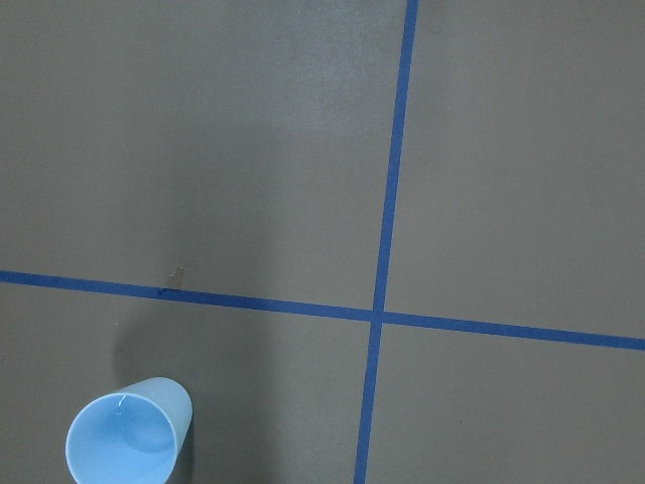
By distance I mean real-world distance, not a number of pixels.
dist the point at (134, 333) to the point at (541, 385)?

~0.362 m

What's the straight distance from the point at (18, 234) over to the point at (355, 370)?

~0.317 m

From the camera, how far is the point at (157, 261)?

~0.407 m

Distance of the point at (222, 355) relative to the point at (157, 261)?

~0.100 m

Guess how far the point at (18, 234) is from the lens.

~0.404 m

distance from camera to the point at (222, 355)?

~0.407 m

